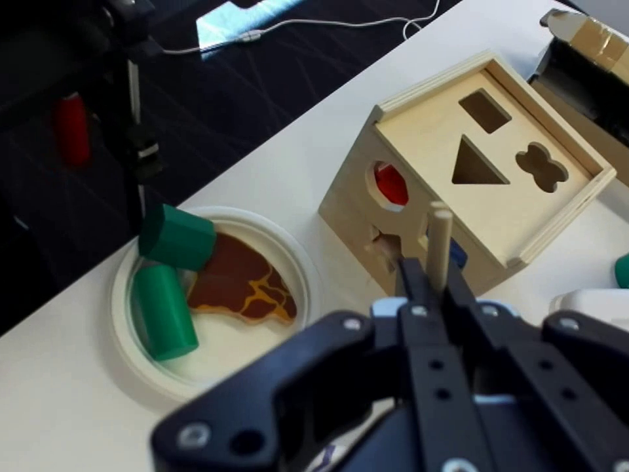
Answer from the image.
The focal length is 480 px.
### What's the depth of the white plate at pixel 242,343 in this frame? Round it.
Somewhere near 0.36m.

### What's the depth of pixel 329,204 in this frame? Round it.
Somewhere near 0.43m.

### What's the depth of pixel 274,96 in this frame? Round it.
Somewhere near 1.64m.

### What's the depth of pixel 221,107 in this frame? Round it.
Somewhere near 1.55m.

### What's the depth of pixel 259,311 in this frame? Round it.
Somewhere near 0.37m.

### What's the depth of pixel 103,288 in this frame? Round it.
Somewhere near 0.35m.

